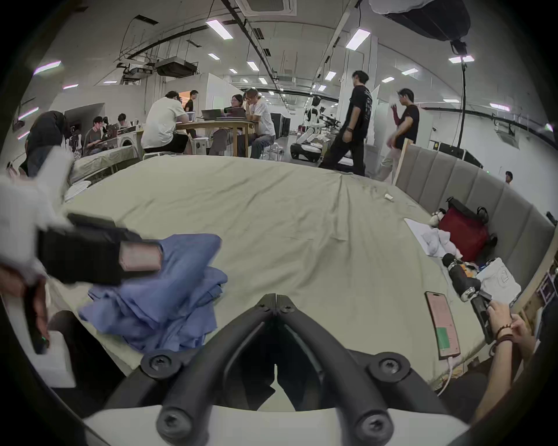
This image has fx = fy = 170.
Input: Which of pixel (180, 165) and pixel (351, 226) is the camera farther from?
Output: Pixel (180, 165).
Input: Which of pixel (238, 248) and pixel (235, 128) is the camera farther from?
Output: Pixel (235, 128).
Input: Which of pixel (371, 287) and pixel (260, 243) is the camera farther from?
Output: Pixel (260, 243).
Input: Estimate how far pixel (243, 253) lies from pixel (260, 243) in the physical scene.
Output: Approximately 46 millimeters.
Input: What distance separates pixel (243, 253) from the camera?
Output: Approximately 317 millimeters.
